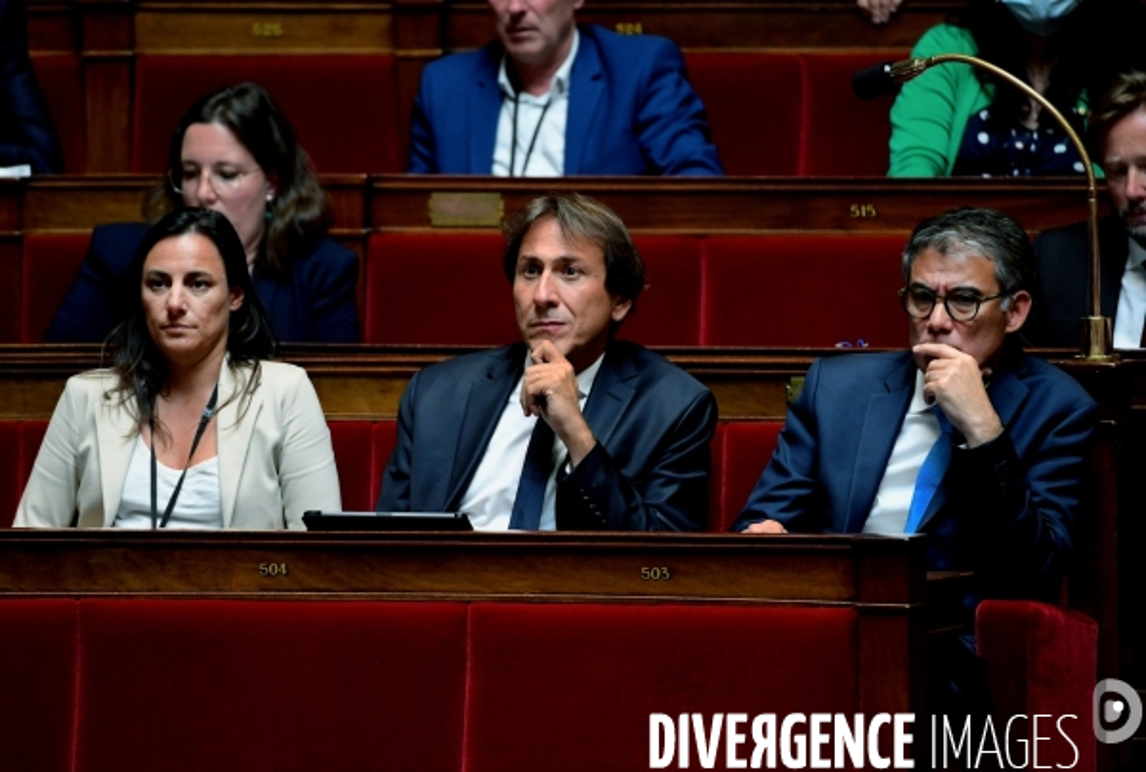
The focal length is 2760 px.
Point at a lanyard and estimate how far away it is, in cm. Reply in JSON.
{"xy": [190, 455], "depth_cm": 404.2}
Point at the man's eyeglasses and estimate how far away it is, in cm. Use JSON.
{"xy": [952, 302], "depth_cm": 385.0}
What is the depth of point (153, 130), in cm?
547.3
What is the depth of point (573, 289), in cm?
404.0
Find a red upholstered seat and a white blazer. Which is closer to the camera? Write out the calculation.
Red upholstered seat: pixel (484, 293), depth ~ 469.8 cm
White blazer: pixel (247, 453), depth ~ 403.8 cm
Comparison: 403.8 < 469.8
Closer to the camera: white blazer
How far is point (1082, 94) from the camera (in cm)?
501.4
